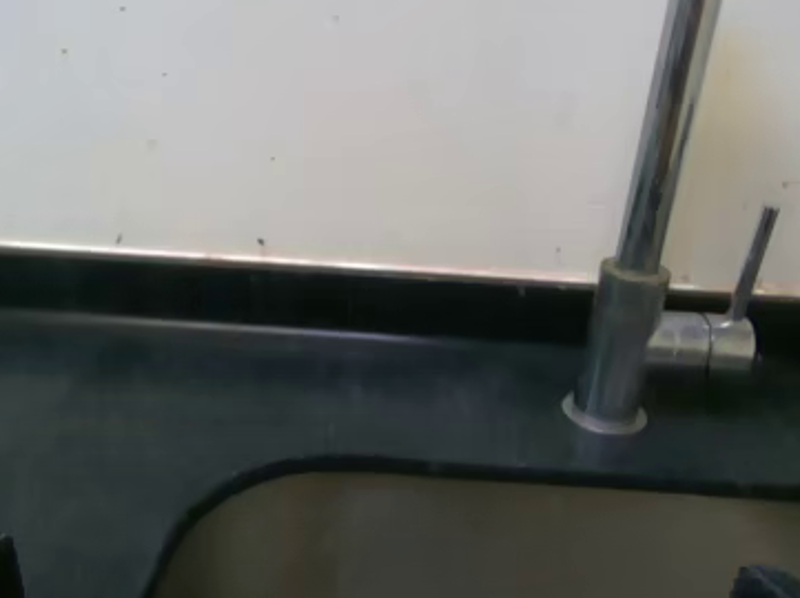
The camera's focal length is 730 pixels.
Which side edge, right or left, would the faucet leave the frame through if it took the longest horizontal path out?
left
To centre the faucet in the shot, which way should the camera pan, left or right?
right
